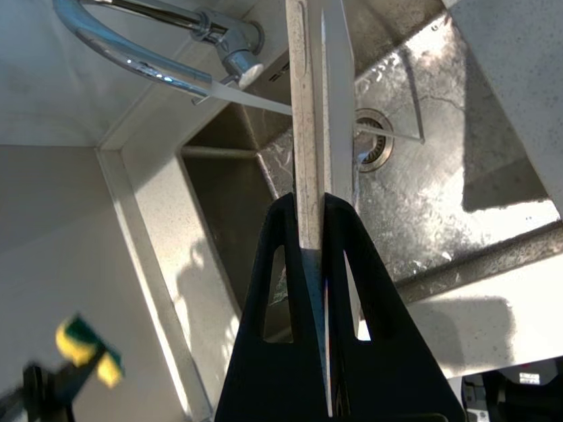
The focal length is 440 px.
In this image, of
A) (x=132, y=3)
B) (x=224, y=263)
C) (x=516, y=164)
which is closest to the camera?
(x=132, y=3)

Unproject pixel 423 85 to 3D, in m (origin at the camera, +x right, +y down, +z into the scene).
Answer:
(0.252, -0.223, 0.786)

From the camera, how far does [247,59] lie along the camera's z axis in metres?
0.681

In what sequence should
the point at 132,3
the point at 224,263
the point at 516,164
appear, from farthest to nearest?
the point at 224,263 > the point at 516,164 > the point at 132,3

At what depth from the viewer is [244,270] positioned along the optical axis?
868 millimetres

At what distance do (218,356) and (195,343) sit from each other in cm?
7.1

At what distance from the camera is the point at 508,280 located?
512 mm

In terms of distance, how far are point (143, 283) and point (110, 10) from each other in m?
0.539

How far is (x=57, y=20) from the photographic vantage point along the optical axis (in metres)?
0.646

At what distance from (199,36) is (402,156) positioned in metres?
0.415

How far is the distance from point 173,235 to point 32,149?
1.164 ft

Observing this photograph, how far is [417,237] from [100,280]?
0.631m

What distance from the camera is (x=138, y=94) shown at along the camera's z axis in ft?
2.918

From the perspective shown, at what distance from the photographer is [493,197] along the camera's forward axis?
706mm

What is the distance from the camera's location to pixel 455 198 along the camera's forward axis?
748mm

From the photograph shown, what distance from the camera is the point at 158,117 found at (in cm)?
92.7

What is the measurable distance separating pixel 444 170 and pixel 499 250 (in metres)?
0.161

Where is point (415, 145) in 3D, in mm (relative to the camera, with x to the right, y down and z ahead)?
(243, -118, 798)

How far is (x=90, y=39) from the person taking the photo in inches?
16.73

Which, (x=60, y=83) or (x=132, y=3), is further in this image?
(x=60, y=83)

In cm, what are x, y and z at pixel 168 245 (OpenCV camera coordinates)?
(-24.7, 7.5, 93.2)

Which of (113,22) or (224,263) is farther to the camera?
(224,263)

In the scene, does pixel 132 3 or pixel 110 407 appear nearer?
pixel 132 3
